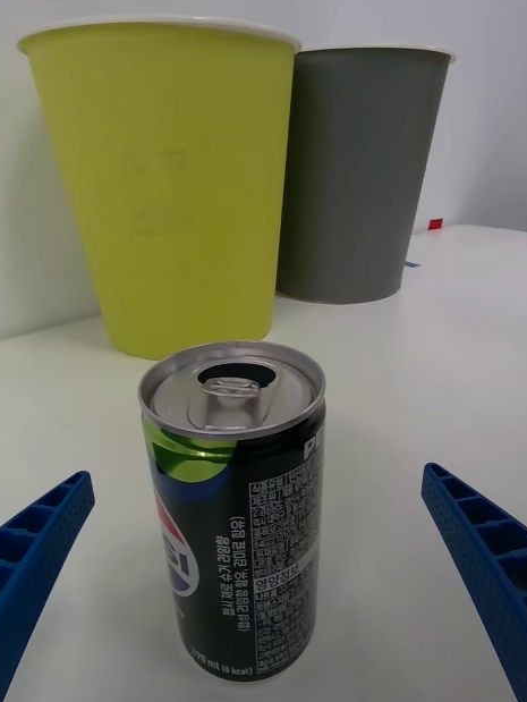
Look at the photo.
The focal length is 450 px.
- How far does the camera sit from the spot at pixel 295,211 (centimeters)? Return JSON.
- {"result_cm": 46}
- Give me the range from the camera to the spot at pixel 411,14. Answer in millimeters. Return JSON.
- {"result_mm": 603}
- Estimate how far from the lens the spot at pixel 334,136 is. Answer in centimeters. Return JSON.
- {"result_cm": 41}
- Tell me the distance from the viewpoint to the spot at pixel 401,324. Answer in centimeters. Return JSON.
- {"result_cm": 43}
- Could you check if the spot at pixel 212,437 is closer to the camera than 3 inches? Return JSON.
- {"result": false}
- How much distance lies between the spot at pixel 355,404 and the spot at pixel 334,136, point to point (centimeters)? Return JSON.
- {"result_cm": 25}
